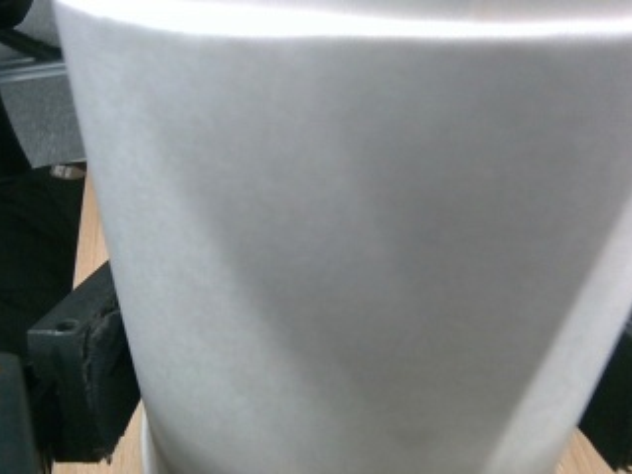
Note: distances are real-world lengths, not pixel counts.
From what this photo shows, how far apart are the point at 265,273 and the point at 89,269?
18.6 centimetres

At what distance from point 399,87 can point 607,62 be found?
1.6 centimetres

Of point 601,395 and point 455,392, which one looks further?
point 601,395

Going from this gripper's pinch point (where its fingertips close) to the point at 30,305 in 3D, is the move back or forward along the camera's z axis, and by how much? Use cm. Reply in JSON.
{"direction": "forward", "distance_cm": 8.3}

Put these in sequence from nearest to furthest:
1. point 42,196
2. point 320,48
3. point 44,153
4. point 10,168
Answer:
point 320,48, point 42,196, point 10,168, point 44,153

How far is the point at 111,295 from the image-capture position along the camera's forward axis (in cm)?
7.3

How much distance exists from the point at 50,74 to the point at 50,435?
137.0cm

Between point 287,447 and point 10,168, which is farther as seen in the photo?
point 10,168

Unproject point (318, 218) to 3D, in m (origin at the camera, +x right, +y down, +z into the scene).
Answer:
(0.000, -0.002, 0.039)

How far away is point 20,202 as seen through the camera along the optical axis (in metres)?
0.27

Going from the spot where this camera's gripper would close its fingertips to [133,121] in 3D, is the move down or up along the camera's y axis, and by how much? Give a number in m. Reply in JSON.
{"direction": "up", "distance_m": 0.017}

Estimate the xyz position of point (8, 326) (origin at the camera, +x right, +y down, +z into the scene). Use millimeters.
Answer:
(-137, 40, 185)

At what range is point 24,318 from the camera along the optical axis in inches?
7.47

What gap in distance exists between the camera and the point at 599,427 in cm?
7.6

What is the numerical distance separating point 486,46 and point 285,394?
0.138ft

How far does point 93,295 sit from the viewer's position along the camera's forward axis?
0.07 meters

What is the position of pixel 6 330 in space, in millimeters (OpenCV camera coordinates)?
(-137, 41, 184)

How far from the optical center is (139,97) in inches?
1.51

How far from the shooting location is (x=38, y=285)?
0.21m

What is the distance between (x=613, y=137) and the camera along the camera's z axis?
0.04 metres

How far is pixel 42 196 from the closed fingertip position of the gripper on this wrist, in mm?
256

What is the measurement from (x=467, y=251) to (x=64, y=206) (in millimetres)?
304

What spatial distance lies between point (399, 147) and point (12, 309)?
0.22 m

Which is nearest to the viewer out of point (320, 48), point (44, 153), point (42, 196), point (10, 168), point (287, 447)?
point (320, 48)

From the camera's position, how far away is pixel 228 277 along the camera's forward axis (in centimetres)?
4.5

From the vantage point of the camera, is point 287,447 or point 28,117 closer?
point 287,447

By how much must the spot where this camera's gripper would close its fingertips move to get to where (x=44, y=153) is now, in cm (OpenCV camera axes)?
(-66.3, -21.0, 89.8)
